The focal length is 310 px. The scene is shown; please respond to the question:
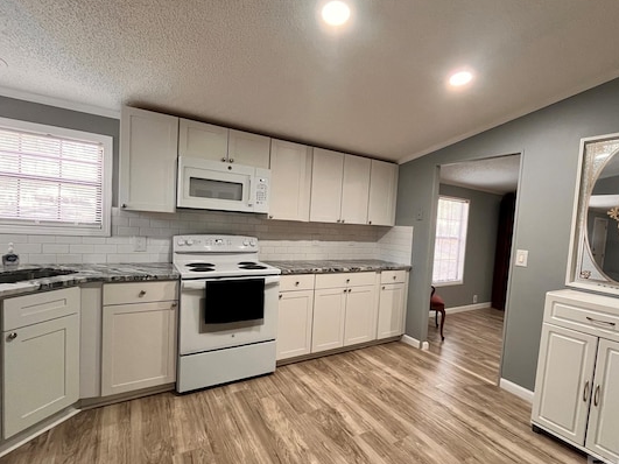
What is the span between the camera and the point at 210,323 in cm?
247

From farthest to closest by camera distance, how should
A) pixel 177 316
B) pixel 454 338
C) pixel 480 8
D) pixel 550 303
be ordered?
pixel 454 338 > pixel 177 316 > pixel 550 303 > pixel 480 8

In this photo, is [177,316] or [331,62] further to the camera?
[177,316]

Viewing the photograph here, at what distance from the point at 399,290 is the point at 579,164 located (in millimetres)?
2118

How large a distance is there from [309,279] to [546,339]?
1.96 metres

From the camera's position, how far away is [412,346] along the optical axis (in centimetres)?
357

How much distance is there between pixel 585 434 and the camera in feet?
5.72

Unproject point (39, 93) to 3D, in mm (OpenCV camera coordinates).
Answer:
(-2012, -1030, 2556)

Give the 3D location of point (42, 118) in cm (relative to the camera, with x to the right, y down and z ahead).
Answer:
(-204, -87, 261)

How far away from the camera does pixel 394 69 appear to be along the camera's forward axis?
6.97ft

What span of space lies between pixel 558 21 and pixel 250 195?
2469 mm

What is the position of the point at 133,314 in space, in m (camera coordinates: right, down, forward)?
(-1.25, 0.60, 2.32)

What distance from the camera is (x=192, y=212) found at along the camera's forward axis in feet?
10.1

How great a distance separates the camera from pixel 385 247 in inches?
160

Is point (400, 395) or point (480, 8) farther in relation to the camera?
point (400, 395)

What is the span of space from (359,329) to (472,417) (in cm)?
141

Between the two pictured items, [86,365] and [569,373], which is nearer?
[569,373]

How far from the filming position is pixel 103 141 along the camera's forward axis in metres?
2.79

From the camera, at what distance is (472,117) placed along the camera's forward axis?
274cm

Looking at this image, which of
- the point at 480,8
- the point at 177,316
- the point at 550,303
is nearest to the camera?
the point at 480,8

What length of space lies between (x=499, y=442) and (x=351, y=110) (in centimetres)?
272

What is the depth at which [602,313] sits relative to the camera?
173 centimetres

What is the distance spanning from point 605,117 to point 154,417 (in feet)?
12.5
